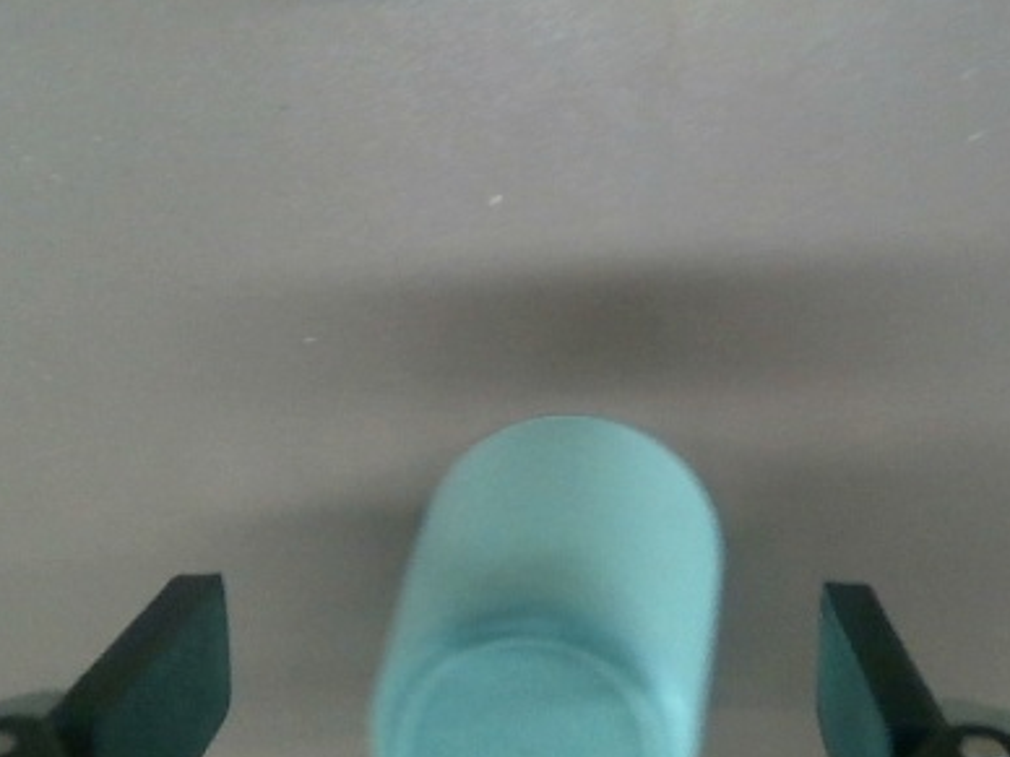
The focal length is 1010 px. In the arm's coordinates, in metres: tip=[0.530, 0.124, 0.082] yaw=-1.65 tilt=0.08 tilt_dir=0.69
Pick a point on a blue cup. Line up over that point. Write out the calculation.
Blue cup: pixel (545, 677)
Spot straight below the gripper: (541, 579)
Offset right in the image: about 0.002 m
Offset up in the image: about -0.013 m
Image right, in the arm's axes = (cos(yaw), sin(yaw)) = (cos(-1.65), sin(-1.65)) = (-0.079, -0.997)
Image up, in the arm's axes = (-sin(yaw), cos(yaw)) = (0.997, -0.079)
Move = offset right * image right + offset up * image up = 0.002 * (-0.079, -0.997) + (-0.013) * (0.997, -0.079) = (-0.013, -0.001) m
New position = tip + move = (0.530, 0.124) + (-0.013, -0.001) = (0.517, 0.123) m
Distance to move = sqrt((-0.013)^2 + (-0.001)^2) = 0.013 m
Already lined up (within 0.02 m)? 0.013 < 0.02, so yes
